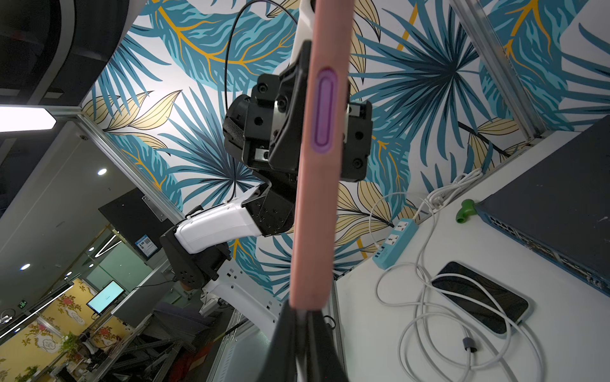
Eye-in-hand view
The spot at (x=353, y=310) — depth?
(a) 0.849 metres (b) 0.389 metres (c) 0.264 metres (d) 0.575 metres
d
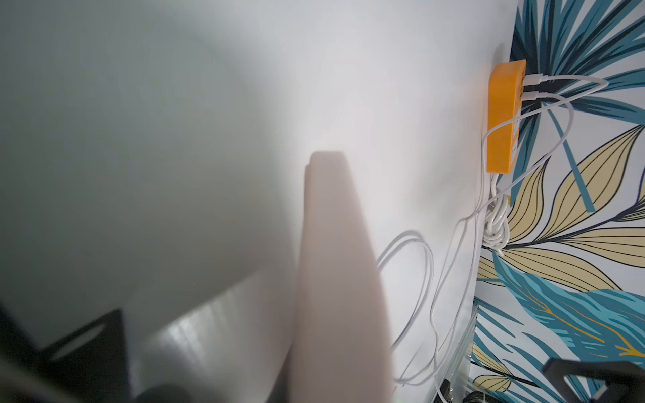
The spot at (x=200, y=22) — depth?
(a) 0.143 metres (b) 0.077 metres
b
